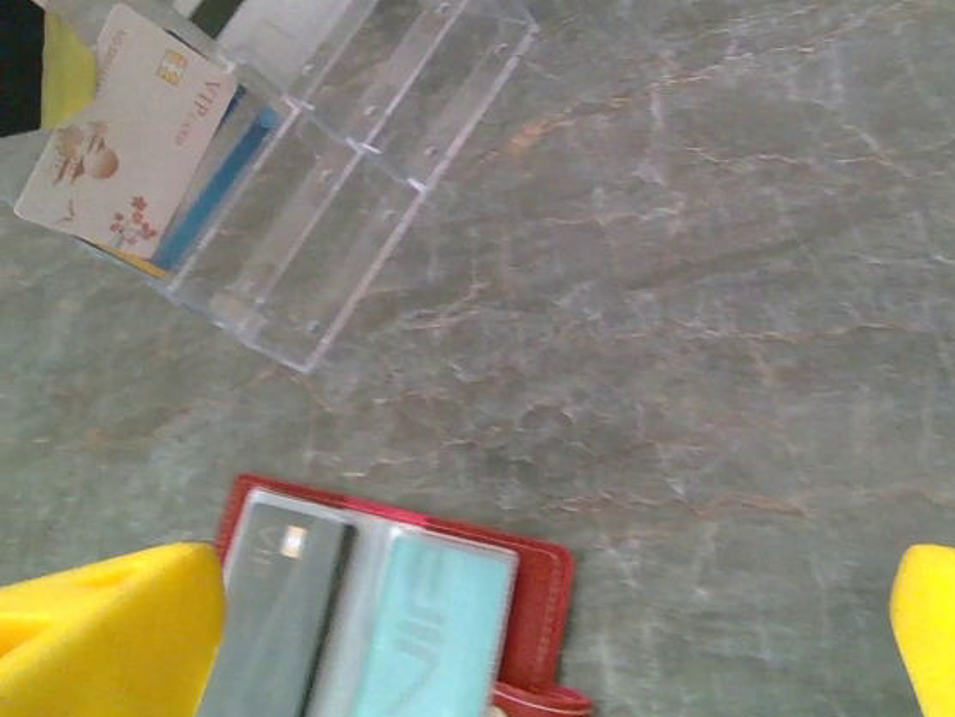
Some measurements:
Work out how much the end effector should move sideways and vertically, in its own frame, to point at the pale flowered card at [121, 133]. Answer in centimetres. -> Left by 16.6 cm and up by 2.7 cm
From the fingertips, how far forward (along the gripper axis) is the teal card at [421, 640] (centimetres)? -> 8.5 cm
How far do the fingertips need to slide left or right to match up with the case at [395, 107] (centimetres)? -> Left by 8.3 cm
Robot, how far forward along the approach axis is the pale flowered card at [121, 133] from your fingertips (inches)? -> 7.5 in
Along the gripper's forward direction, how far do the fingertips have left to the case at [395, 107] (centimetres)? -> 29.0 cm
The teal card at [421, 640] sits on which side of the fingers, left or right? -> Left
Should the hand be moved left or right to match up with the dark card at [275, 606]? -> Left
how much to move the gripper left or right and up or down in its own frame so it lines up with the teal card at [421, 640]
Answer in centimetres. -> Left by 4.5 cm and down by 11.8 cm
